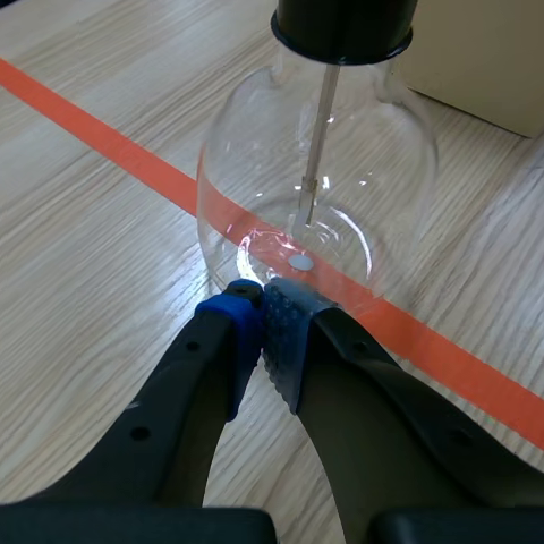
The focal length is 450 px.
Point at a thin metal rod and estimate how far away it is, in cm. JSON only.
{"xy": [308, 189], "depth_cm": 14.5}
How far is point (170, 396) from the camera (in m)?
0.085
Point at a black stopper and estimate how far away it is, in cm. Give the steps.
Location: (326, 31)
Edges: (273, 32), (411, 32)
Apparent size = 411 - 273 = 138 px
Actual size ≈ 3.7 cm
Depth = focal length × actual size / apparent size = 450 × 3.7 / 138 = 12.1 cm
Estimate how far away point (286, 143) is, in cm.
13.9
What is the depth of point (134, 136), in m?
0.273
